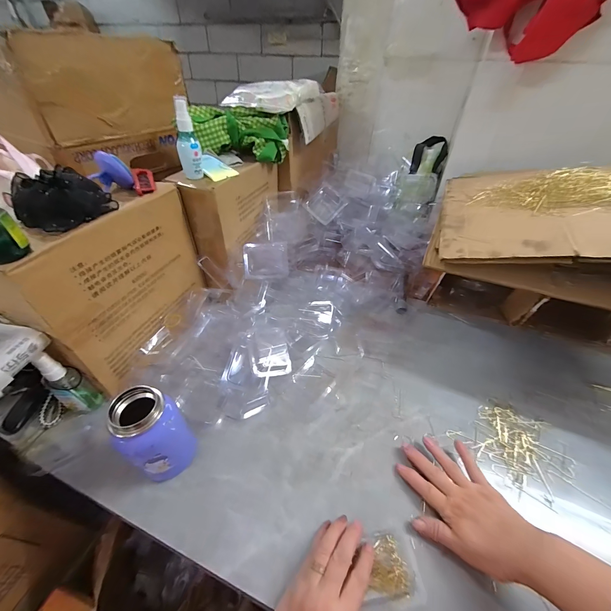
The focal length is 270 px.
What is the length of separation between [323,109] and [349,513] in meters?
0.885

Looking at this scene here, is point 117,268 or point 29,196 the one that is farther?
point 117,268

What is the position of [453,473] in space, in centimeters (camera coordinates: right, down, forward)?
(20.1, 22.9, 37.1)

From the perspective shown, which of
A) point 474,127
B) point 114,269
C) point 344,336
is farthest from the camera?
point 474,127

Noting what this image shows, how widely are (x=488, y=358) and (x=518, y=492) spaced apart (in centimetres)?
25.0

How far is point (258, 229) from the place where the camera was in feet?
2.098

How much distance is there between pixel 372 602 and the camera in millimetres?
301

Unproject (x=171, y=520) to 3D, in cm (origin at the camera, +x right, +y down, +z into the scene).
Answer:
(-16.9, 27.1, 34.3)

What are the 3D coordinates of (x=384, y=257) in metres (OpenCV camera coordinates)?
(0.196, -0.120, 0.676)

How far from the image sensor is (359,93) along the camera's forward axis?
837mm

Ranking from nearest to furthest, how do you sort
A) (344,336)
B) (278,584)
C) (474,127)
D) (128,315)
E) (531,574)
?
(531,574) → (278,584) → (128,315) → (344,336) → (474,127)

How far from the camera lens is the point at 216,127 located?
563 millimetres

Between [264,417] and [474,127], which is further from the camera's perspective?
[474,127]

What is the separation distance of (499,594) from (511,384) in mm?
328

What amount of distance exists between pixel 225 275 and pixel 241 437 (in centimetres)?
30.4

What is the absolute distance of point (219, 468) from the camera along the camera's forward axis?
0.395m

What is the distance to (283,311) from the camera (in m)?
0.619

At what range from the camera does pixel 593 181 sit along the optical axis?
1.623ft

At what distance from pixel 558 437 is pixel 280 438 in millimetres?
452

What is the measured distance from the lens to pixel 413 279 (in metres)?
0.666

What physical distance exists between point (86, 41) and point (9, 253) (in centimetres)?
42.6

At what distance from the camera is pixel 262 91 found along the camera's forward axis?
0.595 metres
